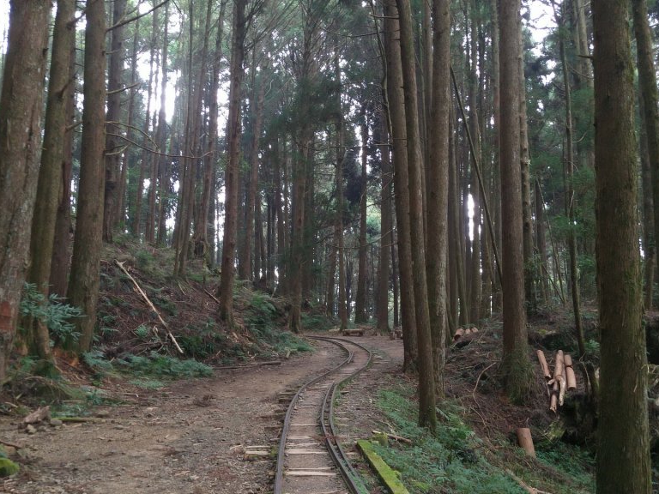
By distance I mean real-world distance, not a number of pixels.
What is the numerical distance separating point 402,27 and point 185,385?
28.5 ft

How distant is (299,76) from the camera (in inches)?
1108

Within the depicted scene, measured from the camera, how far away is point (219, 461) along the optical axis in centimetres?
677

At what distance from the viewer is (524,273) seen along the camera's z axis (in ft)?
51.4

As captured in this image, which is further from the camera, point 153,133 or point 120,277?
point 153,133

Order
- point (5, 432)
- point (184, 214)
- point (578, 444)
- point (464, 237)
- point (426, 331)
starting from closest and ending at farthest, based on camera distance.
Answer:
point (5, 432) < point (426, 331) < point (578, 444) < point (184, 214) < point (464, 237)

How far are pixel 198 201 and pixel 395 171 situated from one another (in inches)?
1040

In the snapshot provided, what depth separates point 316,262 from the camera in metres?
35.6

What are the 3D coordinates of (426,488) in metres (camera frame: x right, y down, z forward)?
(1.11, 2.78, 6.58)

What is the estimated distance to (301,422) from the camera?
8857 millimetres

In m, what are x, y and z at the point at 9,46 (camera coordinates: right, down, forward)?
(-3.36, -2.10, 5.98)

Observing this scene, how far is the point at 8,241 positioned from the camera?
5766 mm

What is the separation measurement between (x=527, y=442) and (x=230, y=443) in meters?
6.64

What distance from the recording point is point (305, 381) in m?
13.1

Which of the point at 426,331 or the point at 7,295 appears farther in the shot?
the point at 426,331

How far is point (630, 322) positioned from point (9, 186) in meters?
6.56

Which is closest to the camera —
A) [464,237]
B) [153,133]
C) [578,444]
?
[578,444]

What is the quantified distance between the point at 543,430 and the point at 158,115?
1150 inches

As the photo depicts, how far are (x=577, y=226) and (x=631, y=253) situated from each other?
8162 millimetres

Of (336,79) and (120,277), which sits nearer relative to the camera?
(120,277)

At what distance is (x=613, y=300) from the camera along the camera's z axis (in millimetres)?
6018

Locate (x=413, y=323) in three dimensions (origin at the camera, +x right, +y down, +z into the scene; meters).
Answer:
(1.78, 1.63, 12.14)

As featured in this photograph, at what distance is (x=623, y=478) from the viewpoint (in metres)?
5.99
